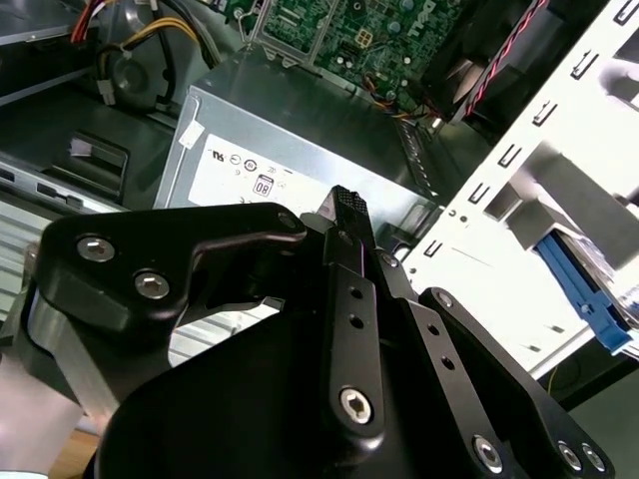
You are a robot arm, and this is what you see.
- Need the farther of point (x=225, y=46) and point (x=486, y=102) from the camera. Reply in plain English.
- Point (x=225, y=46) is the farther one.
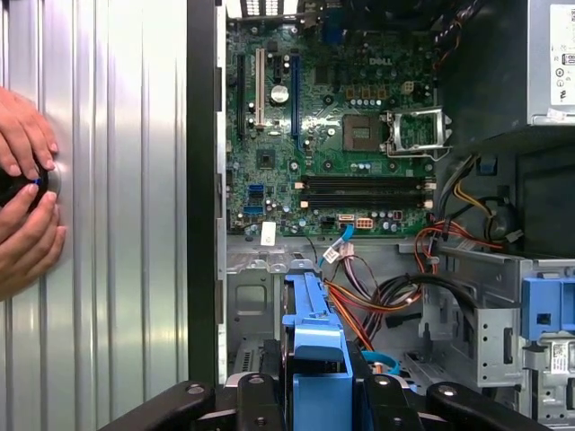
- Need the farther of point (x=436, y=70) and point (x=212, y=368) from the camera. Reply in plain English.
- Point (x=436, y=70) is the farther one.
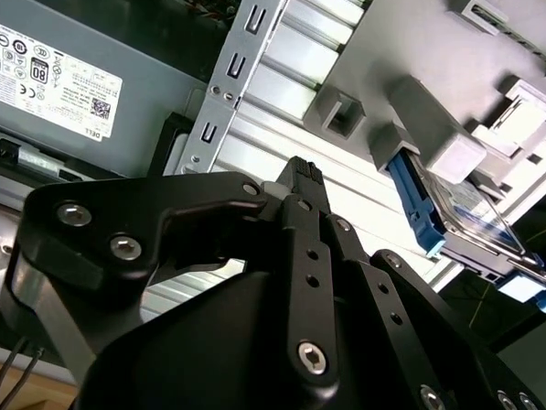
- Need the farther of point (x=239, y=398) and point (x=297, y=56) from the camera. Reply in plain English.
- Point (x=297, y=56) is the farther one.
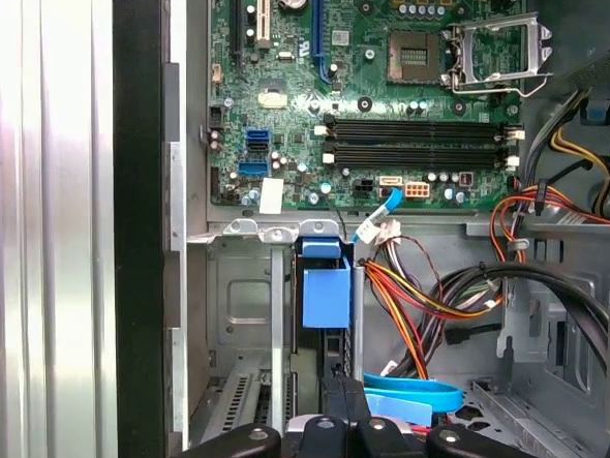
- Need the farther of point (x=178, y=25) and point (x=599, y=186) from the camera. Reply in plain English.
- Point (x=599, y=186) is the farther one.
